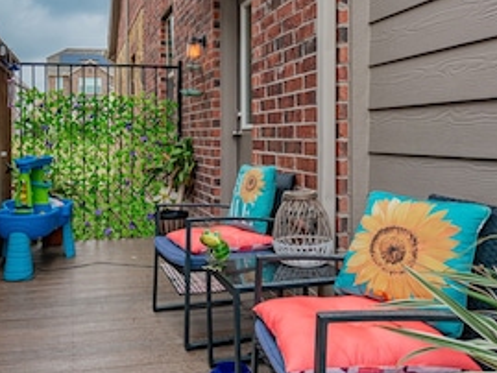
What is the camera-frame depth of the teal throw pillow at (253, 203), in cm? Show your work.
Edges: (269, 165), (256, 231)
Physical size across the line of sight ≈ 36.3 cm
Apparent size = √((269 - 256)² + (231 - 165)²) = 67 px
Focal length ≈ 530 px
Distance = focal length × physical size / apparent size = 530 × 36.3 / 67 = 287.1 cm
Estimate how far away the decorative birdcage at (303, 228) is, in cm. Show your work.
Edges: (303, 188), (303, 268)
Physical size across the line of sight ≈ 33.1 cm
Apparent size = 268 - 188 = 80 px
Distance = focal length × physical size / apparent size = 530 × 33.1 / 80 = 219.3 cm
